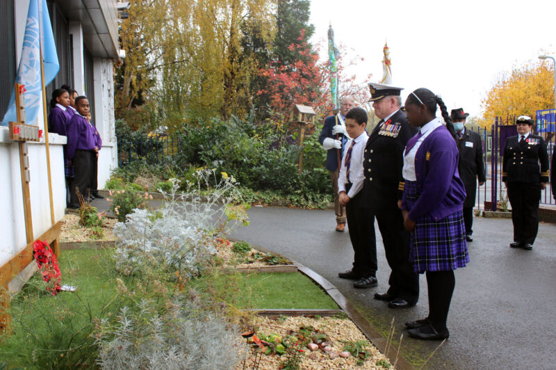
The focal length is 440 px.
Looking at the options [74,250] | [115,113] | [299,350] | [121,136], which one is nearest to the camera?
[299,350]

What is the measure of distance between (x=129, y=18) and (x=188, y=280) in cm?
1841

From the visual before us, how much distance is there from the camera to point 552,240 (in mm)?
7844

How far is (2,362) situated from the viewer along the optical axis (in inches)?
82.1

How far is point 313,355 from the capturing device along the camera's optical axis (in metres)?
3.00

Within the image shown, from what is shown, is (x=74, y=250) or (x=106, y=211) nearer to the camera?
(x=74, y=250)

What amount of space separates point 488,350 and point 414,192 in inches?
51.8

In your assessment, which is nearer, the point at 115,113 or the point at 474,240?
the point at 474,240

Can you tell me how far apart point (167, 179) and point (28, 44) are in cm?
796

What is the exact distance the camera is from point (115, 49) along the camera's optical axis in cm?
1335

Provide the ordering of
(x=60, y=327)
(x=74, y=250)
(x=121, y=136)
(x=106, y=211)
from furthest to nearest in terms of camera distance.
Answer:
(x=121, y=136) > (x=106, y=211) > (x=74, y=250) > (x=60, y=327)

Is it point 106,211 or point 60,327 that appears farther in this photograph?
point 106,211

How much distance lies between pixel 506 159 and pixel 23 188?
7.06 metres

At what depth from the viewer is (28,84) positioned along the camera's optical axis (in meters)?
4.38

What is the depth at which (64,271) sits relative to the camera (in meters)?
4.18

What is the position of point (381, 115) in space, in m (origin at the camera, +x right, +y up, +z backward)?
(1.03, 0.70, -4.40)

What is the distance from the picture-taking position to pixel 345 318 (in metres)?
3.70

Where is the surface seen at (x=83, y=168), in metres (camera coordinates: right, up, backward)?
(-3.46, 0.29, -7.88)

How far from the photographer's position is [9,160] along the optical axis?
3.71 m

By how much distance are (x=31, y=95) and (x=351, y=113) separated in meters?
3.28

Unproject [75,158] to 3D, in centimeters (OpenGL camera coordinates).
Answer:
(-359, 47, -784)

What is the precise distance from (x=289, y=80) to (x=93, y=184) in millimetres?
16616

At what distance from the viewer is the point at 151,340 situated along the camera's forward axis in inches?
81.2
